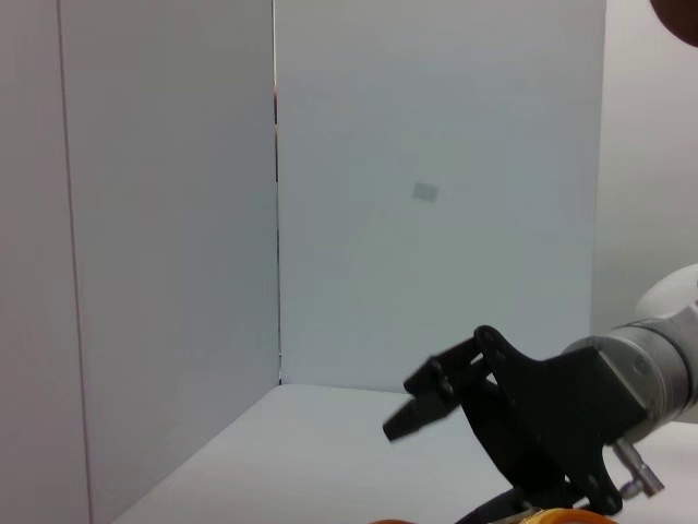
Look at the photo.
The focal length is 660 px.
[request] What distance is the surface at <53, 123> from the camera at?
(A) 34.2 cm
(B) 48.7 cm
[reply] B
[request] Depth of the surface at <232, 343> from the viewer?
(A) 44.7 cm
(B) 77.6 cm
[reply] B
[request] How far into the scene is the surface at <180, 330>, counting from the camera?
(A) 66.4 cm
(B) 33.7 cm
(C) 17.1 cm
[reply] A
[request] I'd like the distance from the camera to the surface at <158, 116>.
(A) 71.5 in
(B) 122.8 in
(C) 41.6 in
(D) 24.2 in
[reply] D
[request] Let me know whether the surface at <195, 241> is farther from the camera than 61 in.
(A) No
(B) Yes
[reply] A
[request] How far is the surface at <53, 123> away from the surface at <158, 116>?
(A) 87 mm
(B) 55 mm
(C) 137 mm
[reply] C
